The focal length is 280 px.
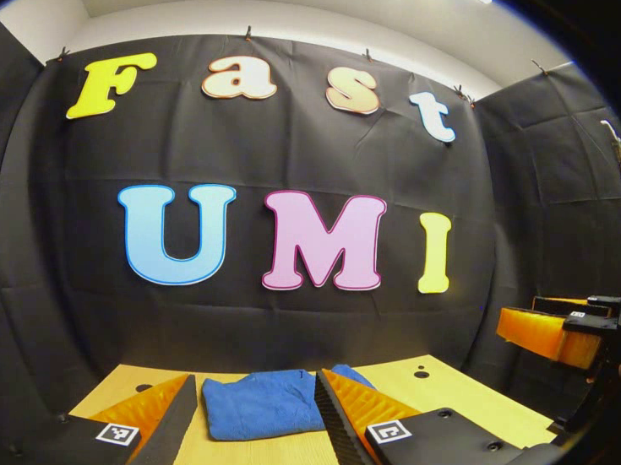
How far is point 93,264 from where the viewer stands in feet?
1.996

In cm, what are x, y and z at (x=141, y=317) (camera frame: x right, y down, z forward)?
(-49.1, 28.2, 64.4)

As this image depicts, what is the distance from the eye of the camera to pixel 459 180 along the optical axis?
3.137 ft

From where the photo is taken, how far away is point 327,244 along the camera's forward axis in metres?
0.787

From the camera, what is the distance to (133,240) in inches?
25.27

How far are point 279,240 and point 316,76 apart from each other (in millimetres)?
692

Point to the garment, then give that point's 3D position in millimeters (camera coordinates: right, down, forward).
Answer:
[265,404], at (-87, 477, 531)

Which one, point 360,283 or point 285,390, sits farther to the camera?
point 360,283

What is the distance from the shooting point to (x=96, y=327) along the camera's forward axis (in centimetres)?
60.3

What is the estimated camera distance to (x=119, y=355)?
61.8 cm

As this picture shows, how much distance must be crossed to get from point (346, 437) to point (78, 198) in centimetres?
91.3

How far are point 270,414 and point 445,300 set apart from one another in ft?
2.490

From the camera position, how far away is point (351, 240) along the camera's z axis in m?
0.806

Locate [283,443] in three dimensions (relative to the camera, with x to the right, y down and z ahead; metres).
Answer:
(-0.025, 0.483, 0.390)

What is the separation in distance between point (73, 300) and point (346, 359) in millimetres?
931

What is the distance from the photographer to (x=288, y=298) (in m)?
0.758

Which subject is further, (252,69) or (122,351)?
(252,69)

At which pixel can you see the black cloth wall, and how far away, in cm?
[253, 162], 75.7 cm

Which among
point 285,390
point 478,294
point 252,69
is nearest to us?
point 285,390
